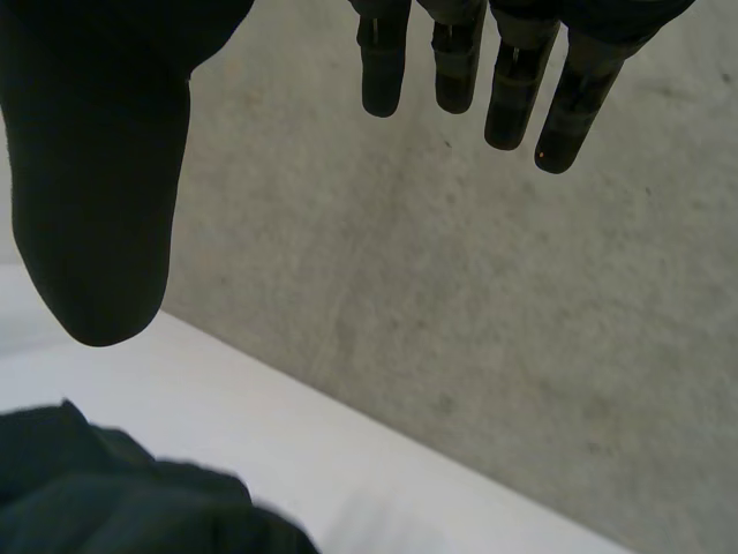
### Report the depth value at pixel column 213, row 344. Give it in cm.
75.3 centimeters

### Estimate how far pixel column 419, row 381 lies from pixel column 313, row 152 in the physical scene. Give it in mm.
387 millimeters

